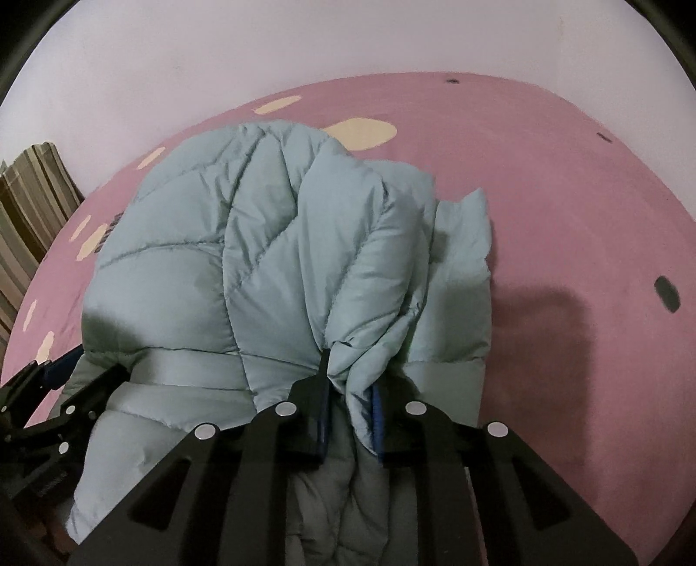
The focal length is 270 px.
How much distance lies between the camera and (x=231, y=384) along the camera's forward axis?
10.8cm

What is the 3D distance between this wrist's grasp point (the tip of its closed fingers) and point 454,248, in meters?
0.09

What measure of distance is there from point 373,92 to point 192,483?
53.3cm

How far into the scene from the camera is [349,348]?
10.0 cm

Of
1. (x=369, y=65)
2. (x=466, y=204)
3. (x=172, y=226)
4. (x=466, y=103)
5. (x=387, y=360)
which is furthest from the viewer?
(x=369, y=65)

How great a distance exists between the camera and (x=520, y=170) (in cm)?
20.0

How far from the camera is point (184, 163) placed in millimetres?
134

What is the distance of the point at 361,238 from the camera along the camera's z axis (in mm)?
103

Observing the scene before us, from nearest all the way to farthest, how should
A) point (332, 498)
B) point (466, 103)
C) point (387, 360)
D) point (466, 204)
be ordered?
point (332, 498)
point (387, 360)
point (466, 204)
point (466, 103)

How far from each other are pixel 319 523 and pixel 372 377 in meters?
0.06

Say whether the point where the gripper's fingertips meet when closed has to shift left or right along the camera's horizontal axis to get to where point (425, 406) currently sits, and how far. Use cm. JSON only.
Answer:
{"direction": "right", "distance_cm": 2.2}

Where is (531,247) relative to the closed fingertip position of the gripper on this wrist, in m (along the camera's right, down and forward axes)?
(0.122, -0.068, 0.020)

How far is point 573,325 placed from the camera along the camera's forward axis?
0.11 metres

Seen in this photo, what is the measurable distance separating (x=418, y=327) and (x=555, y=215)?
6.49 inches

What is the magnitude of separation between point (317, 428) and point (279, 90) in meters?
0.73

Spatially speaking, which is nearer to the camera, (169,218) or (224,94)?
(169,218)

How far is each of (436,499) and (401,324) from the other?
0.07 metres

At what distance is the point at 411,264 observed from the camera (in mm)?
108

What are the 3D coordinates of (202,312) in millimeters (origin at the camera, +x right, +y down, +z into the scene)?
(-69, 9, 111)

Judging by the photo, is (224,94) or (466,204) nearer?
(466,204)

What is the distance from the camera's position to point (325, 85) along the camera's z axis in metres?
0.46

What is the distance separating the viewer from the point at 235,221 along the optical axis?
120mm

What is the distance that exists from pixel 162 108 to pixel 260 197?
0.79 metres

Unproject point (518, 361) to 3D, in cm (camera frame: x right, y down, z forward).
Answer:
(8.5, 3.4, 11.2)

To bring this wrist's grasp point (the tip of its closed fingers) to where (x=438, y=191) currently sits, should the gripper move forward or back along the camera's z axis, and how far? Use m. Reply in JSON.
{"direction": "forward", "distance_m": 0.064}

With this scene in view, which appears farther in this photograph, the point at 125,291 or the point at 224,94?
the point at 224,94

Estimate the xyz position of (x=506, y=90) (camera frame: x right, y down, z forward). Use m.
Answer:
(0.329, -0.429, 0.368)
